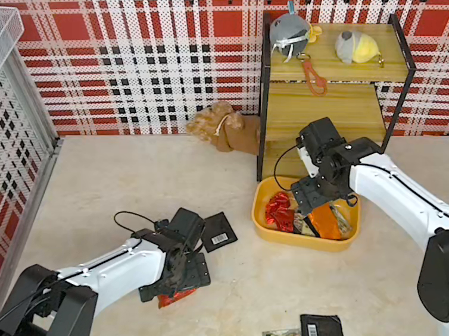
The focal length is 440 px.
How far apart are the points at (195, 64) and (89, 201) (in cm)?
44.4
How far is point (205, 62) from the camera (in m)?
1.107
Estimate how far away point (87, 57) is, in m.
1.084
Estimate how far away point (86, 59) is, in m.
1.089
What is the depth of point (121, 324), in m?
0.905
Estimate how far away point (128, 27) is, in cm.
101.9
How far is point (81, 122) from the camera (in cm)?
125.8
